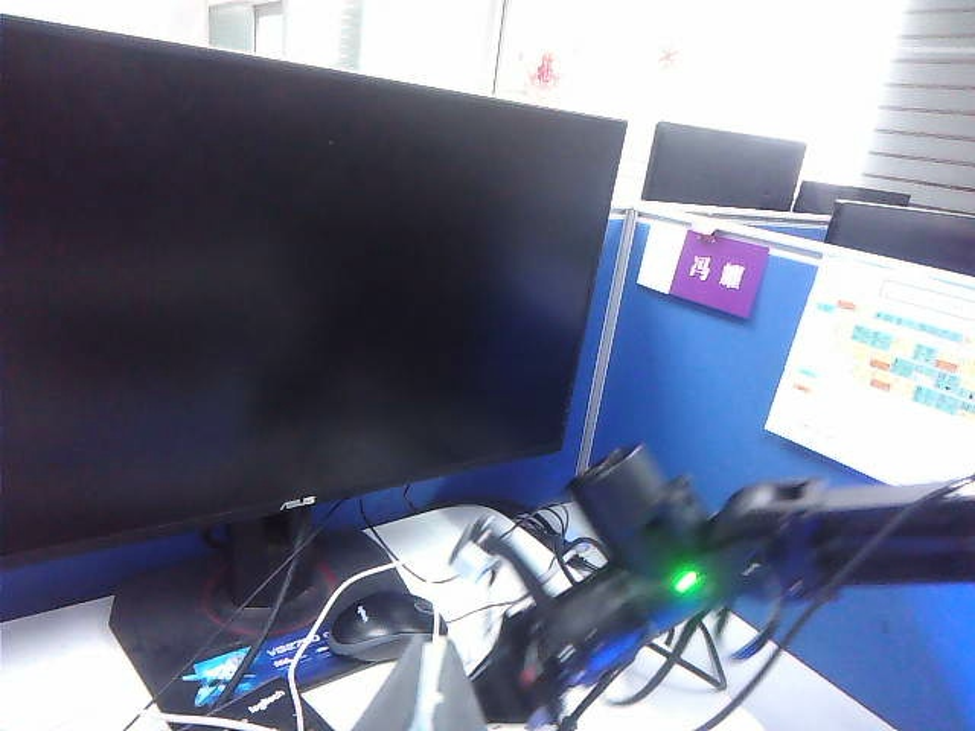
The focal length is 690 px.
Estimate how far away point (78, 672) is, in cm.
58.1
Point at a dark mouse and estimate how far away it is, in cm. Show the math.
Pixel: (374, 631)
Endpoints: (332, 626), (431, 626)
Apparent size = 431 - 332 = 99 px
Physical size: about 9.1 cm
Distance = focal length * physical size / apparent size = 690 * 9.1 / 99 = 63.4 cm
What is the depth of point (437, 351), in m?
0.624
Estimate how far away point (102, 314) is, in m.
0.457
